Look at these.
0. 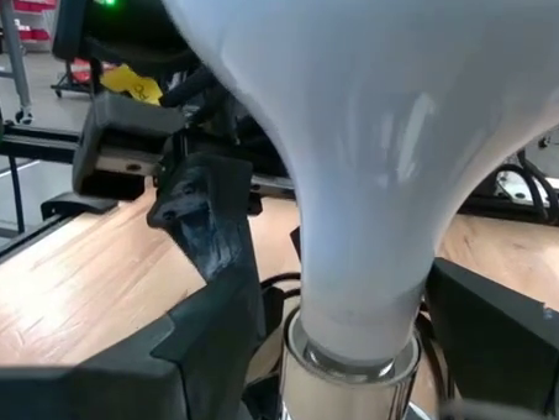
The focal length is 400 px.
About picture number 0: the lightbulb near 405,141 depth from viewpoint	64 mm
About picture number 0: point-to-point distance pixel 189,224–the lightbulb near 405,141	141 mm
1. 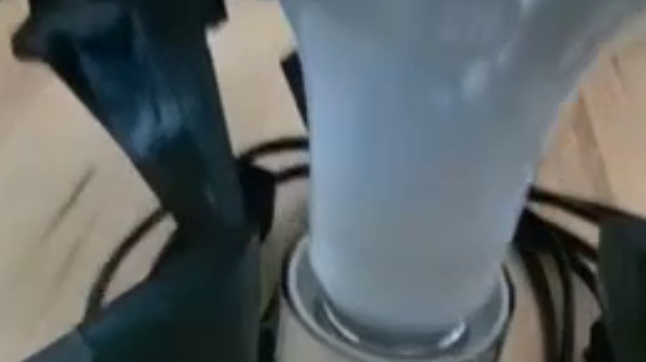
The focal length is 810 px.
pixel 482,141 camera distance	77 mm
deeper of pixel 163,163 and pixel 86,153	pixel 86,153
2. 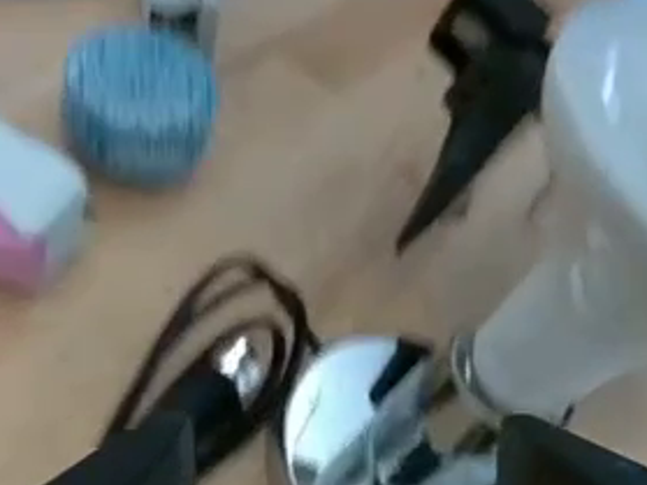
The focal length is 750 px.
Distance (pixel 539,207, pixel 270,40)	163 mm
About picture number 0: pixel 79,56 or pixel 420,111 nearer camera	pixel 420,111
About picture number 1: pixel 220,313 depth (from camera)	87 mm
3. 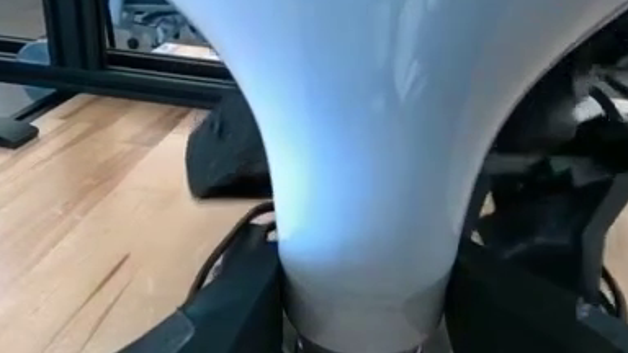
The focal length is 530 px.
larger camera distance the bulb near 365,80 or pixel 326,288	pixel 326,288
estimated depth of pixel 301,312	94 mm
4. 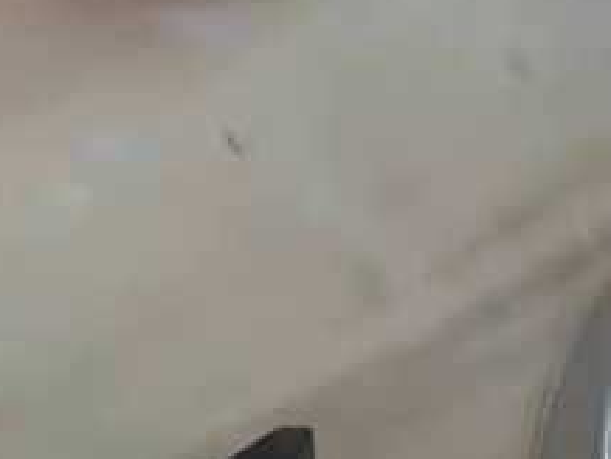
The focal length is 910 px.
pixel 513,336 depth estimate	146 mm
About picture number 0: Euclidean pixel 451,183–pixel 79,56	207 mm
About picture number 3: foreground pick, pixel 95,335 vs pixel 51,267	pixel 95,335
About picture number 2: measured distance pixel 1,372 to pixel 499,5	220 mm
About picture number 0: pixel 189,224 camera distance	189 mm
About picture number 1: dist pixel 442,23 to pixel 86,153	239 mm
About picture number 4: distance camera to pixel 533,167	160 mm
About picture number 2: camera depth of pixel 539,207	399 mm
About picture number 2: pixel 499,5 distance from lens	289 mm
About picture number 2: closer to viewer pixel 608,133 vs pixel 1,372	pixel 608,133
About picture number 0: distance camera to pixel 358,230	76 mm
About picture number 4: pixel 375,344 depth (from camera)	141 mm
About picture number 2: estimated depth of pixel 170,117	287 mm
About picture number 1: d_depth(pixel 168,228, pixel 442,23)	191 mm
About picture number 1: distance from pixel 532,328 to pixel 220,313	172 mm
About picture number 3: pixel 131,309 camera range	214 mm
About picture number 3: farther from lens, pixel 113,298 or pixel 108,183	pixel 108,183
